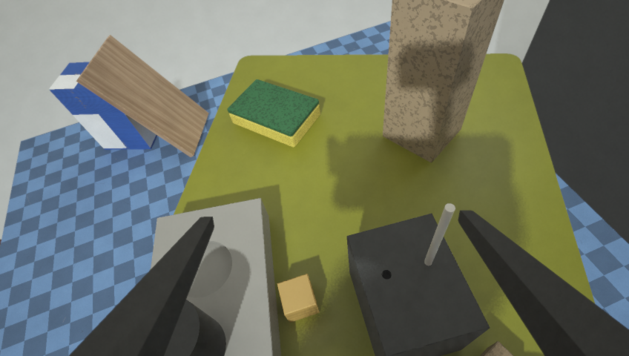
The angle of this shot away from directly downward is 36°.
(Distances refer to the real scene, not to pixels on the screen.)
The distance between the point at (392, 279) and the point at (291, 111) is 231 millimeters.
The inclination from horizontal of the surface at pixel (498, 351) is 0°.
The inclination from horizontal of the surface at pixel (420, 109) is 90°.
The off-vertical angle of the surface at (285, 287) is 90°.
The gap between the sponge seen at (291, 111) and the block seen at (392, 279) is 155 millimeters.
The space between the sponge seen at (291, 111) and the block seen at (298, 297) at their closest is 156 millimeters.
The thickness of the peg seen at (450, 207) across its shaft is 5 millimeters.
